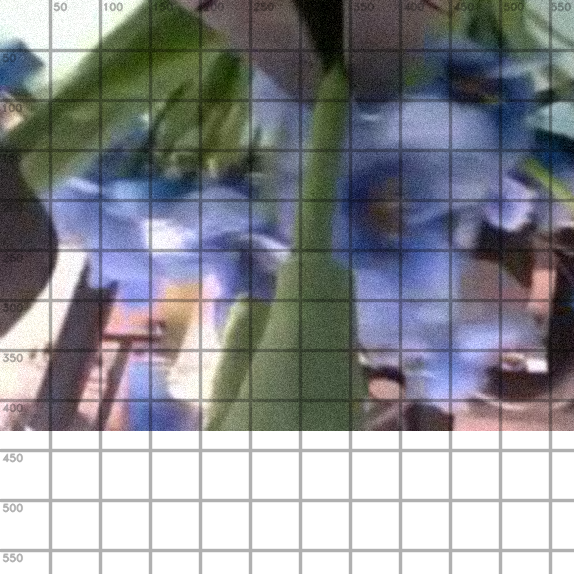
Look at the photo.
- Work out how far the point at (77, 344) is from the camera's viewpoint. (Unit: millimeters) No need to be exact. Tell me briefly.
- Estimated at 2474 mm.
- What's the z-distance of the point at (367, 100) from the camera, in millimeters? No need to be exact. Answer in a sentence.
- Its depth is about 100 mm.
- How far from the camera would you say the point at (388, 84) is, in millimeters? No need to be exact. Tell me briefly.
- Looks like 93 mm.
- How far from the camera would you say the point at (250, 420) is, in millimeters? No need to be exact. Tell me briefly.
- 83 mm or so.
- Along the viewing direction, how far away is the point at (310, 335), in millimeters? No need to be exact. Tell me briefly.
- Estimated at 87 mm.
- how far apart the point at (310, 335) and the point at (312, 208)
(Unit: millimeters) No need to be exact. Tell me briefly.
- Looks like 17 mm.
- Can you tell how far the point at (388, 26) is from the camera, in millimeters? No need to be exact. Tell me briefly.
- About 76 mm from the camera.
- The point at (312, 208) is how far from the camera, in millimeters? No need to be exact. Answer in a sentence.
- I'd say 95 mm.
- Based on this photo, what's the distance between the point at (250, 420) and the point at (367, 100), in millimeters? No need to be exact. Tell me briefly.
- Just about 44 mm.
